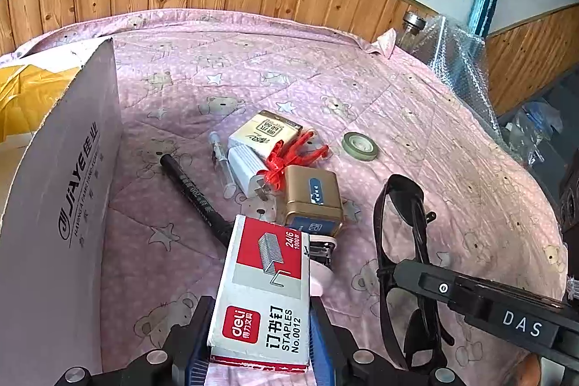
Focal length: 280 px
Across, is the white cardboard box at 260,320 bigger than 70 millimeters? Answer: No
